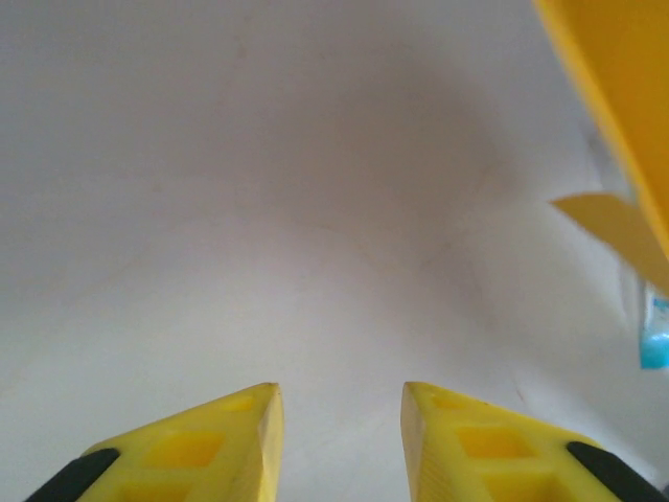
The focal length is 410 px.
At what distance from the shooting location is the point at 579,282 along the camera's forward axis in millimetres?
298

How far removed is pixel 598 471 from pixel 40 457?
0.184 m

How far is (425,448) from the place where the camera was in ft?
0.231

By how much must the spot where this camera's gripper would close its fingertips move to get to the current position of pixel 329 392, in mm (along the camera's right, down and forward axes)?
(-4, 37, 113)

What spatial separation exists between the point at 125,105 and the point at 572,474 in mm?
201

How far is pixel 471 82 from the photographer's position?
0.899 ft

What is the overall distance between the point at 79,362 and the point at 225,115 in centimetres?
12.6

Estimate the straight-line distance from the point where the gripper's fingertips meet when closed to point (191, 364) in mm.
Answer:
110

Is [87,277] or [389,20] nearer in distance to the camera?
[87,277]

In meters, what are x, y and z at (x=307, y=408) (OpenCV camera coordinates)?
(-0.013, 0.077, 0.201)

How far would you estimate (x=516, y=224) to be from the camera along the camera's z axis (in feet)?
0.908

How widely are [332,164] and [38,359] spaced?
15.8cm

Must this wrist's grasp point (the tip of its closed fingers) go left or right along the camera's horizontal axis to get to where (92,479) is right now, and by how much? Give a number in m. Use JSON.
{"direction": "left", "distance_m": 0.035}

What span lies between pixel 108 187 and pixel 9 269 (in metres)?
0.048

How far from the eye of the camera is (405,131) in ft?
0.804

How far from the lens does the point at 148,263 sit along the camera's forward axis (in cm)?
17.8

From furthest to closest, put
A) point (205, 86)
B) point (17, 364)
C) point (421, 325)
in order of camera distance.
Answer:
point (421, 325)
point (205, 86)
point (17, 364)

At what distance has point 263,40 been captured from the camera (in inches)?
8.39

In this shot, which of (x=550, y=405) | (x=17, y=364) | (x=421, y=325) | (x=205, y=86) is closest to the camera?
(x=17, y=364)

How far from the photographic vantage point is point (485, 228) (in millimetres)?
264

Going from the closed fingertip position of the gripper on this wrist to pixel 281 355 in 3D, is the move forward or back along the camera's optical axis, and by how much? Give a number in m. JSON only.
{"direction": "forward", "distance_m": 0.105}

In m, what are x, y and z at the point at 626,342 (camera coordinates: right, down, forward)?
(0.225, 0.071, 0.314)

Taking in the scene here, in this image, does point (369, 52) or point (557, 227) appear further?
point (557, 227)

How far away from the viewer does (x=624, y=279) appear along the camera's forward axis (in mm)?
321

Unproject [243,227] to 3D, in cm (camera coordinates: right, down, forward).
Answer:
(-4.4, -1.1, 19.7)

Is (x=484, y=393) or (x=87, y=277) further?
(x=484, y=393)

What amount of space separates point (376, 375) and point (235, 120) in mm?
150
